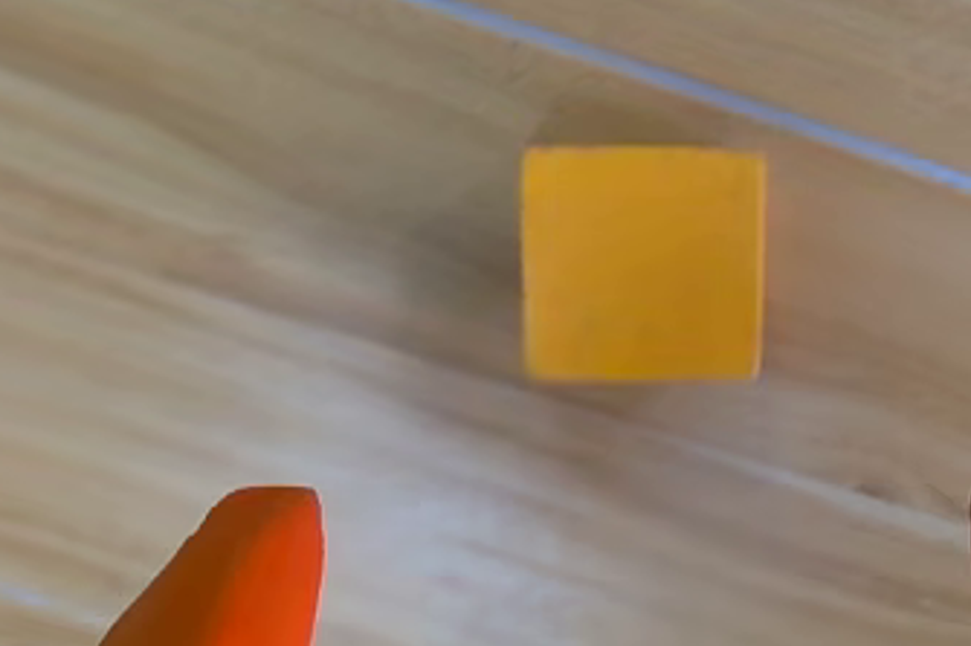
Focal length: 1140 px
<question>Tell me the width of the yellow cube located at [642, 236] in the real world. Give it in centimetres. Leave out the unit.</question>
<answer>3.9</answer>
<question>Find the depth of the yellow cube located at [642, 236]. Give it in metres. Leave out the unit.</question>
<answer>0.188</answer>
